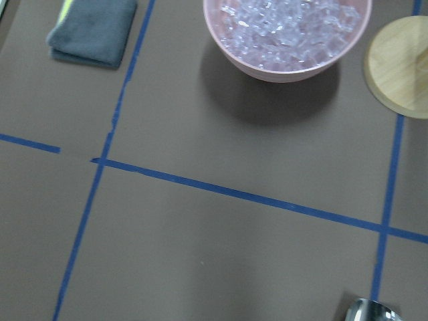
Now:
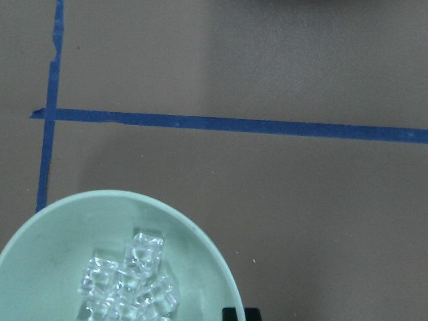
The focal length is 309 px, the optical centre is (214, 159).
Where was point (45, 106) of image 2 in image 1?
[100, 157]
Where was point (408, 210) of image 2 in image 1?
[287, 245]
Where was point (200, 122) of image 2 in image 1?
[186, 180]
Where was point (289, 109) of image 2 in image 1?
[234, 181]
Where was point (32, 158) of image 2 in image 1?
[86, 185]
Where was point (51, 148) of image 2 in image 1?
[98, 181]
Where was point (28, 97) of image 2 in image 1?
[91, 150]
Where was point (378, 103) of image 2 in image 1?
[279, 187]
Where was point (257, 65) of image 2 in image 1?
[221, 156]
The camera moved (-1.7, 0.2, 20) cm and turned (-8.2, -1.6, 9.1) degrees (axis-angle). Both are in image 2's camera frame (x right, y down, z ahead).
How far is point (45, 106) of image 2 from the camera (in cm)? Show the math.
Match in image 1: (100, 157)
Lens distortion: small
Without the rotation = (100, 157) rotated by (8.2, 1.6, -9.1) degrees = (107, 130)
Parallax in x = 107 - 45 = 62 px
Pixels from centre = 107 - 214 = -107 px
Depth = (focal length · move right - pixels from centre · move ahead) / parallax = (309 · (-1.7) - (-107) · 20) / 62 = (-525.3 - (-2140)) / 62 = 1614.7 / 62 = 26.0 cm
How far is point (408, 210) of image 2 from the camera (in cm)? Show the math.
Match in image 1: (287, 245)
Lens distortion: small
Without the rotation = (287, 245) rotated by (8.2, 1.6, -9.1) degrees = (303, 187)
Parallax in x = 303 - 408 = -105 px
Pixels from centre = 303 - 214 = 89 px
Depth = (focal length · move right - pixels from centre · move ahead) / parallax = (309 · (-1.7) - 89 · 20) / (-105) = (-525.3 - 1780) / (-105) = -2305.3 / (-105) = 22.0 cm
